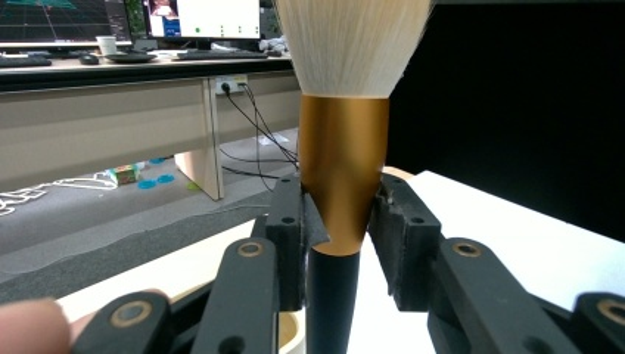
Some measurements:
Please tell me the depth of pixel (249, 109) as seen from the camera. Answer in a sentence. It's 167.6 centimeters away.
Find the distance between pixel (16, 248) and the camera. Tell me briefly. 143.0 centimeters, roughly.
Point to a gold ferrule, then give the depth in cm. (342, 183), 9.3 centimeters
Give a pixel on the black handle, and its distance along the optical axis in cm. (332, 303), 11.1 centimeters
